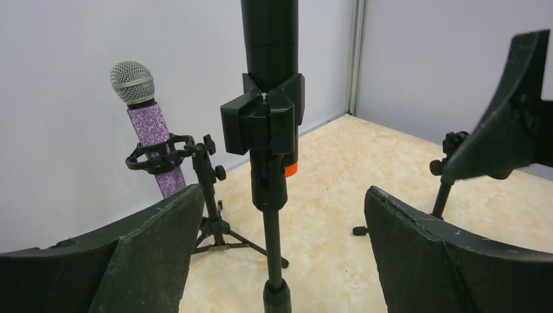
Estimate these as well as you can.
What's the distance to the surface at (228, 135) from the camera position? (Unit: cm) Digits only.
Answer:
14.9
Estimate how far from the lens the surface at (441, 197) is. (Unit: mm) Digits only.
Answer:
414
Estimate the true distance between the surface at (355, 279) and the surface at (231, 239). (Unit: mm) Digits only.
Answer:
211
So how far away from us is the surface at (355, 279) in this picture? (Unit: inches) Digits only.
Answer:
16.0
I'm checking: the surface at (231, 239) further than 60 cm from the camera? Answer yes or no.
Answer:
no
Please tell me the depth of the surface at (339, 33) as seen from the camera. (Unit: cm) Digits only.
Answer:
79.6
